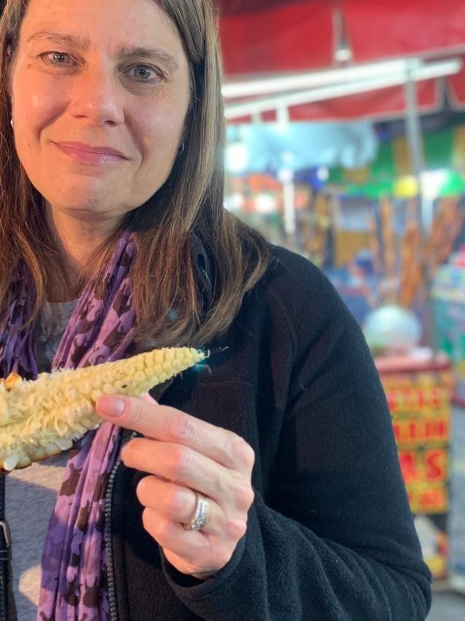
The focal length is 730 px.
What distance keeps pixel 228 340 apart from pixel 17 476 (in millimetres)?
476

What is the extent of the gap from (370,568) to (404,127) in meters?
8.15

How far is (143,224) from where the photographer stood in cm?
143

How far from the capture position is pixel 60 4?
1.26 m

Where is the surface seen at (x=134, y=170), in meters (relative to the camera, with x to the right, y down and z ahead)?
(-0.18, -0.25, 1.29)

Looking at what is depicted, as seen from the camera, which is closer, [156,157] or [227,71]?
[156,157]

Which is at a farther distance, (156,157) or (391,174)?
(391,174)

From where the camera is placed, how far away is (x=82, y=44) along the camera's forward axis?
1243 millimetres

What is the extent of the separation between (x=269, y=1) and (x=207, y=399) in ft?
10.9

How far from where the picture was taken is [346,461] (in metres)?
1.28

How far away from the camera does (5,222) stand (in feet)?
5.08

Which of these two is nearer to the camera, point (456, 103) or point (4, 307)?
point (4, 307)

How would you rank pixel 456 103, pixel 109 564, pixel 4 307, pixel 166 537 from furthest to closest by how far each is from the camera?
pixel 456 103 > pixel 4 307 > pixel 109 564 > pixel 166 537

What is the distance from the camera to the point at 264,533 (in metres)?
1.10

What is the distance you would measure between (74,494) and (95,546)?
9 cm

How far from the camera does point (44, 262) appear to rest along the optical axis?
151 centimetres

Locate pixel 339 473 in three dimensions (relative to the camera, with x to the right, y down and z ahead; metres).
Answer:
(0.18, 0.28, 1.28)

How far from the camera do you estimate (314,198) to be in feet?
45.7

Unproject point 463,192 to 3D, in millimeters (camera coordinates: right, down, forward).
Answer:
(3716, -1918, 11724)

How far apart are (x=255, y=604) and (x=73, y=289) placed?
0.75 meters

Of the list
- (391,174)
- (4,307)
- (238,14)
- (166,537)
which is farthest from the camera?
(391,174)

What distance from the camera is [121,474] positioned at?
1.23 meters

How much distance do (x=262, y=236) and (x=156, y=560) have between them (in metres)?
0.65
